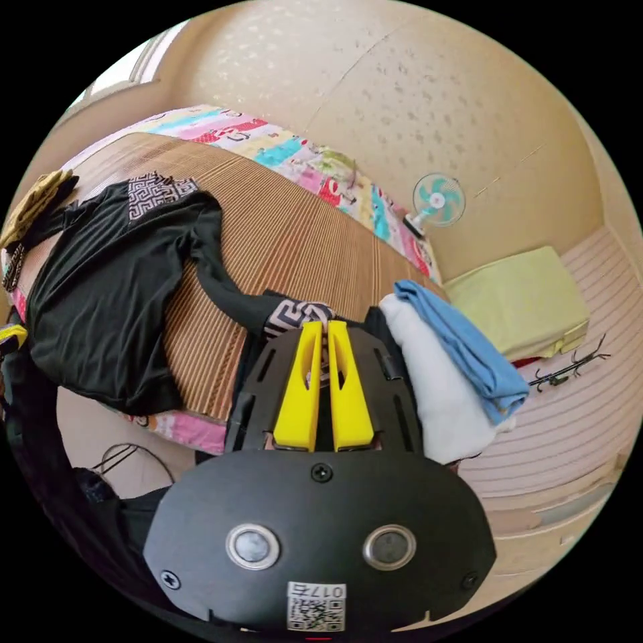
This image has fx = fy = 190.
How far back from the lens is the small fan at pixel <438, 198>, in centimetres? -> 101.9 cm.
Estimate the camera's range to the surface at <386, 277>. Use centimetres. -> 78.1 cm.
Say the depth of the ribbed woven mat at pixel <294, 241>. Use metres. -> 0.569 m.
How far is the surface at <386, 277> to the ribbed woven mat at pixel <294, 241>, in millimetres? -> 435 mm.
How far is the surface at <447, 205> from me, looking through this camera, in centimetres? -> 102.6 cm.
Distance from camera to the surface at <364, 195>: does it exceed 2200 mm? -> No.
